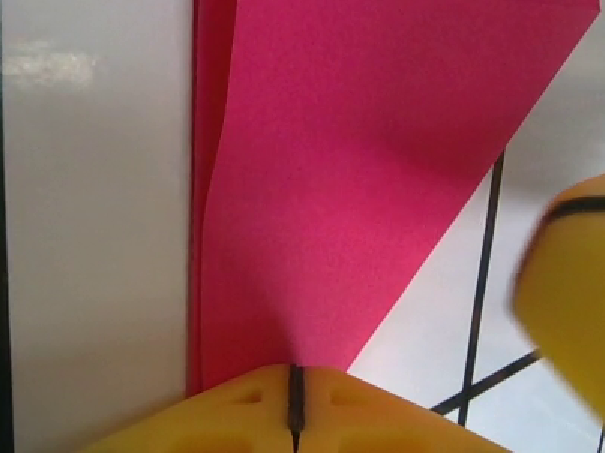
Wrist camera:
Which is at less depth: the spot at pixel 270,63 or the spot at pixel 428,113? Tell me briefly.

The spot at pixel 270,63 is the nearer one.

The spot at pixel 200,164 nearer to the lens than the spot at pixel 575,21? Return a boolean.

True

What is the depth value of the spot at pixel 122,69? Give it in centimetres. Tell me briefly.

Estimated at 6.6 cm.

I'd like to know the distance between the spot at pixel 179,65 and the spot at pixel 134,336. Give it in centimetres. Tell me briefly.

Approximately 3.5 cm.

I'd like to know the distance between the spot at pixel 428,113 and the spot at pixel 200,164. Give it in centimetres. Tell me briefly.

Estimated: 4.7 cm.

